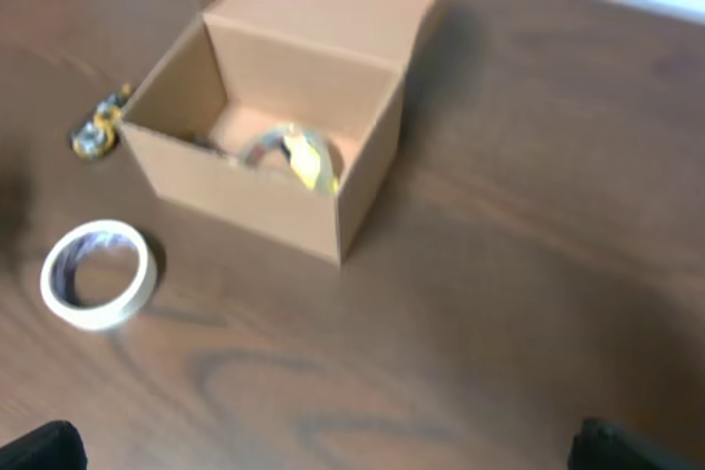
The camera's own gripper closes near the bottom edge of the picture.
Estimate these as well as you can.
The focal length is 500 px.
Would the lid remain out ahead of the end effector after it moves 10 inches forward? Return a boolean.
true
Would the white tape roll located at (101,234) remain out ahead of the end effector after it moves 10 inches forward? Return a boolean.
true
Would the box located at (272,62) remain out ahead of the end effector after it moves 10 inches forward? Return a boolean.
true
how much do we translate the arm in the plane at right angles to the fingers to target the lid
I need it in inches. Digits only. Use signs: + is right and down.
(+1.6, -3.4)
